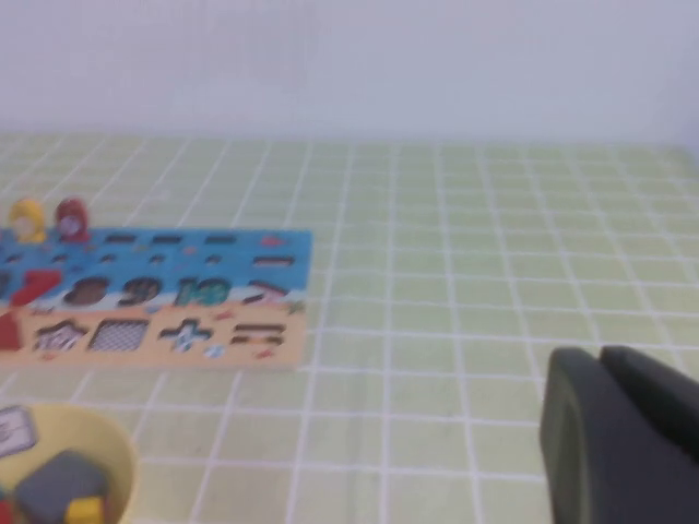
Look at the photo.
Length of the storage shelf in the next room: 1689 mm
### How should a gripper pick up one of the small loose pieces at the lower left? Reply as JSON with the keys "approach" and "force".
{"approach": "come down from above and pinch one piece by its opposite sides, keeping clear of the rim around it", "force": "light but firm"}

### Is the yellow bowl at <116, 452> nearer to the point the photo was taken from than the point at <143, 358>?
Yes

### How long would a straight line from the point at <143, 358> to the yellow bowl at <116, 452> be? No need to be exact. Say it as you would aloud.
One hundred twenty-four millimetres

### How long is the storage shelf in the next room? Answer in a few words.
1689 mm long

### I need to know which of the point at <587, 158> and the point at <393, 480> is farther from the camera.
The point at <587, 158>

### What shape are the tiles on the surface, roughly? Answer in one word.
Rectangular

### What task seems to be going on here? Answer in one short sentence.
The robot seems to be fitting shaped pieces into a puzzle board.

